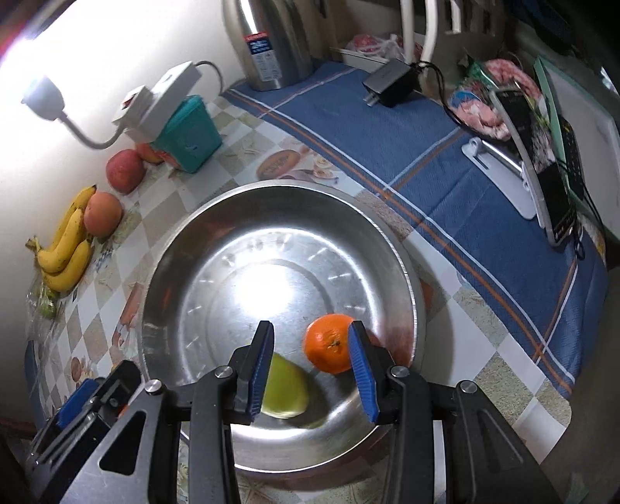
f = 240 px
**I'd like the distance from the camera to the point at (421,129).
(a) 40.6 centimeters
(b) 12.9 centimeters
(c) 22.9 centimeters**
c

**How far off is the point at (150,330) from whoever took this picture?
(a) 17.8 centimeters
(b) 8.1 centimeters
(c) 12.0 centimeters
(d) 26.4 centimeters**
a

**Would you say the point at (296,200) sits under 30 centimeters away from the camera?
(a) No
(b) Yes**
b

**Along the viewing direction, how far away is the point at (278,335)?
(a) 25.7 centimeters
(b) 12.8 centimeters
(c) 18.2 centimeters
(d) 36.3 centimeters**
c

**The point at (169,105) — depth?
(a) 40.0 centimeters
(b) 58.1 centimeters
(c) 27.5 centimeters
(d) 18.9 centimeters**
d

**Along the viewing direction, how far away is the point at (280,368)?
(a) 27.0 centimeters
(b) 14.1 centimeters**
b

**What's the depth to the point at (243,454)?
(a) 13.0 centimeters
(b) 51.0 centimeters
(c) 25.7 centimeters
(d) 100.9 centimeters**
a

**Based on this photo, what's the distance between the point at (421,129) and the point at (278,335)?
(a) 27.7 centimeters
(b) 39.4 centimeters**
a

